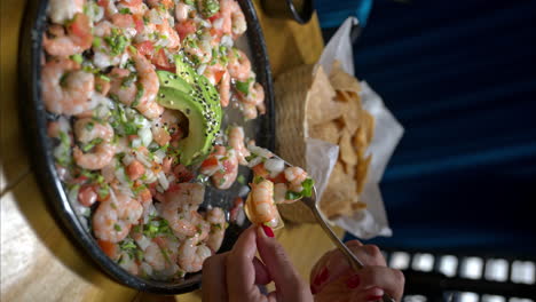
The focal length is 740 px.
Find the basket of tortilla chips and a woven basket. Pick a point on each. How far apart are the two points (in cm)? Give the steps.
Basket of tortilla chips: at (329, 125), depth ≈ 80.2 cm
Woven basket: at (293, 129), depth ≈ 74.7 cm
Offset across the image ≈ 4.1 cm
Depth offset = 80.2 − 74.7 = 5.5 cm
Total distance = √(offset across the image² + depth offset²) = √(4.1² + 5.5²) = 6.9 cm
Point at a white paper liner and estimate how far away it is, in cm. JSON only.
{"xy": [377, 145], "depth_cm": 92.6}
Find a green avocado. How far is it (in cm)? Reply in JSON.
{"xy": [191, 108], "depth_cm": 61.1}
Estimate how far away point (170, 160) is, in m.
0.620
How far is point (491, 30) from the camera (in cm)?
96.5
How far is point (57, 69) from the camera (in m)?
0.534
